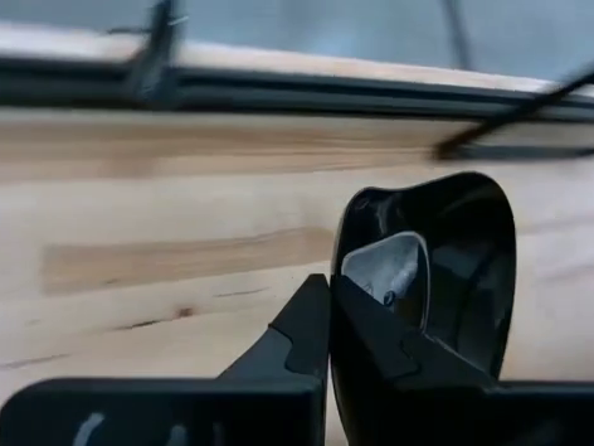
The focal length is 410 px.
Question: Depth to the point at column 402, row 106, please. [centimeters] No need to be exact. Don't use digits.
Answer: Twenty-nine centimetres.

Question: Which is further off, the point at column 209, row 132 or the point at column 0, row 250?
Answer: The point at column 209, row 132.

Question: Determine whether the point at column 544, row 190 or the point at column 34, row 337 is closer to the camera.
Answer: The point at column 34, row 337.

